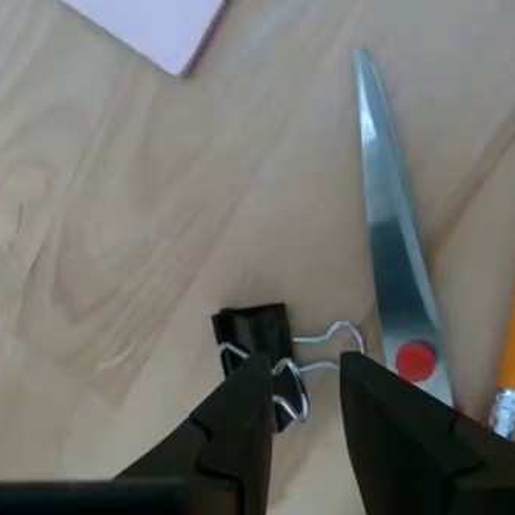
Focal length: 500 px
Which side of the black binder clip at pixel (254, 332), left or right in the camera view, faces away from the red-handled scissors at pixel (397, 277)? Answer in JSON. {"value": "left"}
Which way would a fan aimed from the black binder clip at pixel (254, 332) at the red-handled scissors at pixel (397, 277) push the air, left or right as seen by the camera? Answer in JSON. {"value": "right"}
